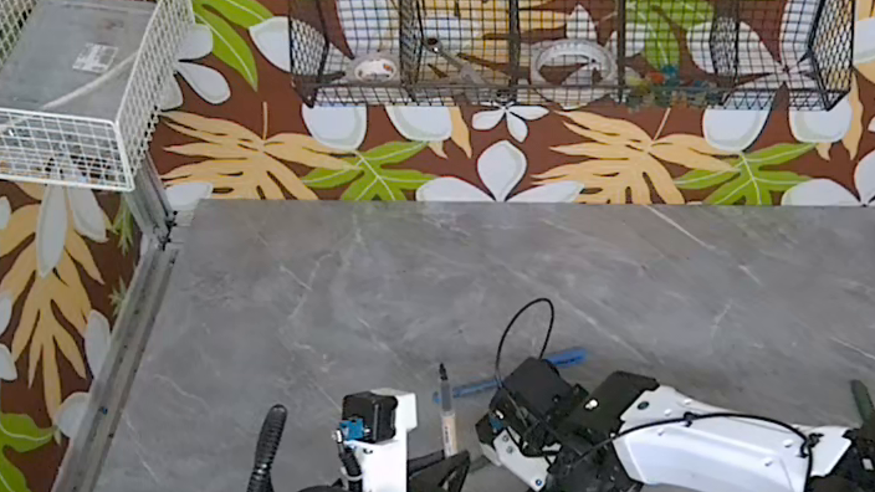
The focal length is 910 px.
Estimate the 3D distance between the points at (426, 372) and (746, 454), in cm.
54.1
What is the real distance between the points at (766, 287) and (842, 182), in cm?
20.0
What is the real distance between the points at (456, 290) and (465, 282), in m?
0.015
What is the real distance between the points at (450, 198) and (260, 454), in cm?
73.7
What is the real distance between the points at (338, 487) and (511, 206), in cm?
72.5
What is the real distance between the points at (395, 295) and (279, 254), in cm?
17.4
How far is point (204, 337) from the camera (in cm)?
111.6
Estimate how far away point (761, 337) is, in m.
1.107
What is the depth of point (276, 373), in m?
1.073
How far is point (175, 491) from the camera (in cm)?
98.3
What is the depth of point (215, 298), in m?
1.147
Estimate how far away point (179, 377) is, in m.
1.072
